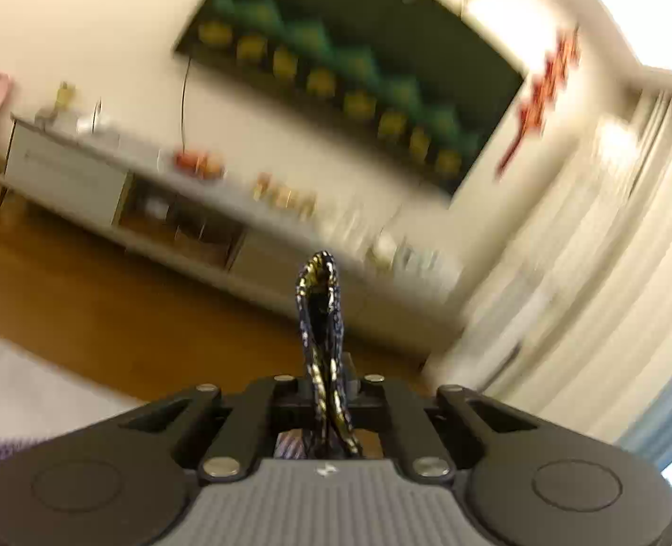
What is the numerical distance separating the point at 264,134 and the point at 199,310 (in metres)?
0.777

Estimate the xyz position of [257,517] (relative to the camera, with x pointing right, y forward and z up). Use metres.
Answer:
(-0.013, 0.048, -0.040)

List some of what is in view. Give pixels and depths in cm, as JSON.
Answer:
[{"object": "low sideboard", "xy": [88, 173], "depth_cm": 102.4}]

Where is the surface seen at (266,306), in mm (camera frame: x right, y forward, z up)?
(-312, 1598, -151)

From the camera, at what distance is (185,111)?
1285 mm

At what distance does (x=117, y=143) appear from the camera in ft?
3.718

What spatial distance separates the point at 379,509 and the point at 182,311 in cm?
137.3

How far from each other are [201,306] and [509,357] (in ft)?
5.144

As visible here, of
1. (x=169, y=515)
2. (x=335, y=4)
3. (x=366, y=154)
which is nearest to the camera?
(x=169, y=515)

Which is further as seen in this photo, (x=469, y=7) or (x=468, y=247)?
(x=468, y=247)

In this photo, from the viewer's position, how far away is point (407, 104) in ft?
4.486

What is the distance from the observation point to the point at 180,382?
3.354 ft

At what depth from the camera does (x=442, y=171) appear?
154.2 centimetres

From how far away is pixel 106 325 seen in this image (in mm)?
1002

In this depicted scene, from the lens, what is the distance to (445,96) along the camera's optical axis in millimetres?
1368

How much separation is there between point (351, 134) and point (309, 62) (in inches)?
13.67

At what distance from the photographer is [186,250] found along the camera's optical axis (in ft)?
4.224
